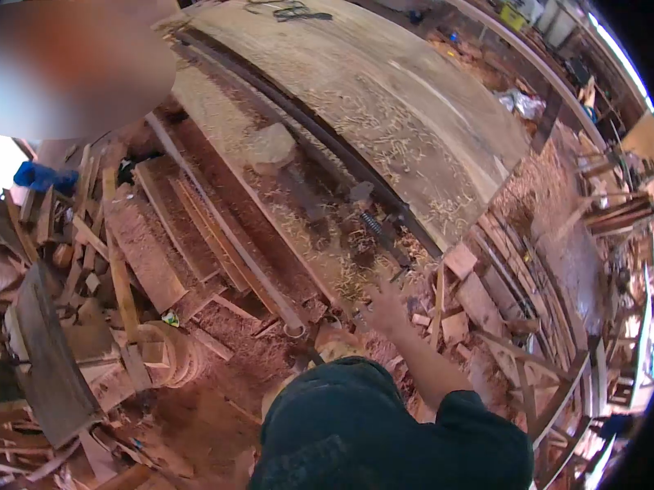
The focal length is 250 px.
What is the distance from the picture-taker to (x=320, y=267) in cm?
63.1

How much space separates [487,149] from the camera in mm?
728

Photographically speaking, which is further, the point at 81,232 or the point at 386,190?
the point at 81,232

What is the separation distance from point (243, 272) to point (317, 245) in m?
0.663

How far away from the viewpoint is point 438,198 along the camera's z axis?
64.5cm

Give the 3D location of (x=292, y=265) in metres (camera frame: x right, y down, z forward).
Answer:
(-0.173, 0.103, 1.249)

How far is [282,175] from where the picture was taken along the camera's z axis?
2.194 feet

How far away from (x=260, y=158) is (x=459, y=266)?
1380 millimetres

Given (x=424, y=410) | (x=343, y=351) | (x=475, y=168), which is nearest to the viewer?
(x=424, y=410)

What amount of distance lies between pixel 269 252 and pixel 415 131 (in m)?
0.869

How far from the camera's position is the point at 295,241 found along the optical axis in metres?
0.650

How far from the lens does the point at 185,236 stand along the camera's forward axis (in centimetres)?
111.4

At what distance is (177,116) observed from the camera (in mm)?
1337

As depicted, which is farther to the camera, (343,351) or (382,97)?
(382,97)

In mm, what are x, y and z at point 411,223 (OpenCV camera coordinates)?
(215, -56, 615)

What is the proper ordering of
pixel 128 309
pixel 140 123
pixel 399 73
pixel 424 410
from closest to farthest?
1. pixel 424 410
2. pixel 399 73
3. pixel 128 309
4. pixel 140 123

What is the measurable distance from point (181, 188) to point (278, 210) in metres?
0.864

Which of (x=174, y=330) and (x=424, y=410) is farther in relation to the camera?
(x=174, y=330)

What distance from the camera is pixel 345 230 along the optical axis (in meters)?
0.663

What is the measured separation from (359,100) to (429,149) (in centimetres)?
26.7

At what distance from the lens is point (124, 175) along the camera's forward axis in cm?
126.3

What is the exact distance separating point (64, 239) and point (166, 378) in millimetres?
1714

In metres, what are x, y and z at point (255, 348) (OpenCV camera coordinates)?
(-0.379, 0.565, 1.245)
